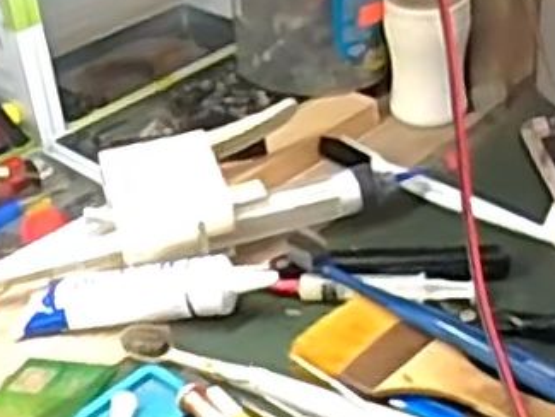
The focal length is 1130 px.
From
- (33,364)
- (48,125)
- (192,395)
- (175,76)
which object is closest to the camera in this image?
(192,395)

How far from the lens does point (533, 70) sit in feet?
2.382

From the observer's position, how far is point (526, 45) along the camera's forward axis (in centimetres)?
71.9

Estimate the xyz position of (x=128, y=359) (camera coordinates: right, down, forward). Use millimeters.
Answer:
(-72, 74, 557)

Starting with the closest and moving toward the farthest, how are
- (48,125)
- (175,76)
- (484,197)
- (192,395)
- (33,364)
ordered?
(192,395) → (33,364) → (484,197) → (48,125) → (175,76)

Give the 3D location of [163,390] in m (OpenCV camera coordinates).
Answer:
(-0.053, 0.085, 0.531)

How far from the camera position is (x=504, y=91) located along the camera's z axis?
73.0 cm

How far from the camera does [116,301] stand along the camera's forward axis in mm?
576

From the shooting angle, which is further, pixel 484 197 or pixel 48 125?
pixel 48 125

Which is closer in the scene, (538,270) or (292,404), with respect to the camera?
(292,404)

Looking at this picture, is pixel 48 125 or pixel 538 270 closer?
pixel 538 270

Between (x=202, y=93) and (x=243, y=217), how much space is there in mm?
192

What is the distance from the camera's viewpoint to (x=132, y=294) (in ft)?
1.894

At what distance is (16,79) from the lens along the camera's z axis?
0.710 metres

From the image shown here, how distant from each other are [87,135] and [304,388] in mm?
296

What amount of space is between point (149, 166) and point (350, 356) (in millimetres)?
162

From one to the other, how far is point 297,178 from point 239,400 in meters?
0.207

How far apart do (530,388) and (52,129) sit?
363 mm

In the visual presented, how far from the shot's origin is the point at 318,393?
20.45 inches

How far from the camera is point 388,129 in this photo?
72.7 centimetres

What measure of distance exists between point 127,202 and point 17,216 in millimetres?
97

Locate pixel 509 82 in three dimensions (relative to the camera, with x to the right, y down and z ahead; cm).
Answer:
(15.1, -8.2, 73.1)

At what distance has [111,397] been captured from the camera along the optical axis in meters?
0.529
